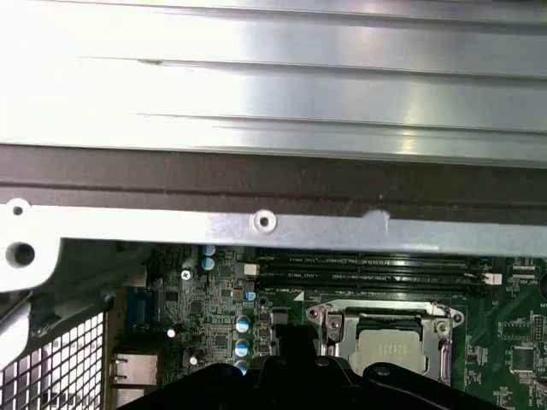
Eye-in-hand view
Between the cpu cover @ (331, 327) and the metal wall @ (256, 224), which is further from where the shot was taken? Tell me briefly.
Probably the cpu cover.

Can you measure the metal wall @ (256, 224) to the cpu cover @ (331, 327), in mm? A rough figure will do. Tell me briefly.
163 millimetres

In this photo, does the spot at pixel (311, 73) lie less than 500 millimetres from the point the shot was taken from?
yes

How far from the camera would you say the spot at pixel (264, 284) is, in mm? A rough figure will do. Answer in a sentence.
The camera is 212 millimetres from the spot at pixel (264, 284).

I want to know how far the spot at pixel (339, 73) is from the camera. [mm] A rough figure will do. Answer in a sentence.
I'd estimate 250 millimetres.

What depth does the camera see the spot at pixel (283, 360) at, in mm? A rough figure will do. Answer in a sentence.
I'd say 115 millimetres.

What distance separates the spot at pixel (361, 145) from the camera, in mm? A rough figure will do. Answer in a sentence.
That's 251 millimetres.

